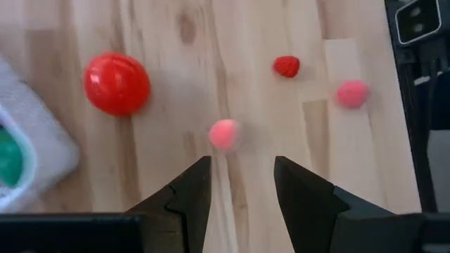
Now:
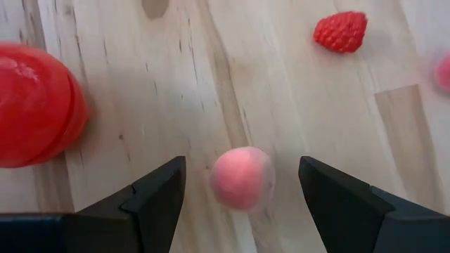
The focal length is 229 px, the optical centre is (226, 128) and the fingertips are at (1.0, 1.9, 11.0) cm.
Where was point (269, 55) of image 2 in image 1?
[248, 73]
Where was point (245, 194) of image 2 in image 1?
[227, 143]
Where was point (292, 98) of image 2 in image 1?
[257, 98]
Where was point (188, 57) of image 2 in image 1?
[203, 69]
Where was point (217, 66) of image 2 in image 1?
[218, 76]
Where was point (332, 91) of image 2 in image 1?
[279, 97]
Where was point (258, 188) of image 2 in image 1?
[234, 141]
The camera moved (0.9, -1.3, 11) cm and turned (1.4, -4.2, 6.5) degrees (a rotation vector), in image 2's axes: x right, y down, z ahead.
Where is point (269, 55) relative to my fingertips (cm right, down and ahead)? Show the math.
Match in image 1: (248, 73)
Lens distortion: small
Without the rotation = (248, 73) rotated by (-1.4, 4.2, -6.5) degrees = (259, 75)
Disparity in y = 75 - 55 = 20 px
Pixels from centre = 75 - 128 = -53 px
Depth = (focal length × move down - pixels from centre × move ahead) / disparity = (229 × (-1.3) - (-53) × 11) / 20 = (-297.7 - (-583)) / 20 = 285.3 / 20 = 14.3 cm
Right of the camera = (x - centre x) × depth / focal length = (269 - 226) × 14.3 / 229 = 2.7 cm
Down from the camera = (y - centre y) × depth / focal length = (55 - 128) × 14.3 / 229 = -4.6 cm
Offset = (right, down, depth) - fingertips = (2.7, -4.6, 14.3) - (1.0, 1.9, 11.0) = (1.7, -6.5, 3.3) cm
Between the fingers? no
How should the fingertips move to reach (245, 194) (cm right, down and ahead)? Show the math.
Match in image 1: (227, 143)
Lens distortion: small
Without the rotation = (227, 143) rotated by (-1.4, 4.2, -6.5) degrees = (246, 148)
Disparity in y = 148 - 194 = -46 px
Pixels from centre = 148 - 128 = 20 px
Depth = (focal length × move down - pixels from centre × move ahead) / disparity = (229 × (-1.3) - 20 × 11) / (-46) = (-297.7 - 220) / (-46) = -517.7 / (-46) = 11.3 cm
Right of the camera = (x - centre x) × depth / focal length = (245 - 226) × 11.3 / 229 = 0.9 cm
Down from the camera = (y - centre y) × depth / focal length = (194 - 128) × 11.3 / 229 = 3.3 cm
Offset = (right, down, depth) - fingertips = (0.9, 3.3, 11.3) - (1.0, 1.9, 11.0) = (-0.1, 1.4, 0.3) cm
Between the fingers? maybe
